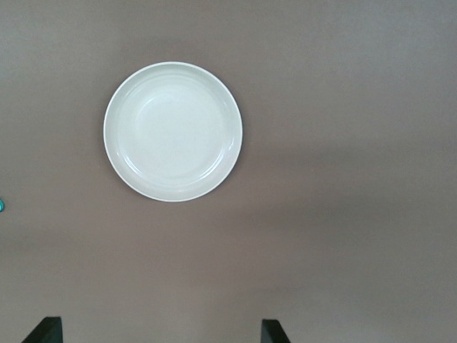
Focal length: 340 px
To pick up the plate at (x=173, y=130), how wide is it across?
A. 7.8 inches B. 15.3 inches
A. 7.8 inches
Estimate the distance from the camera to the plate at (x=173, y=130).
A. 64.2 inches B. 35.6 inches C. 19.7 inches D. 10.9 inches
C. 19.7 inches
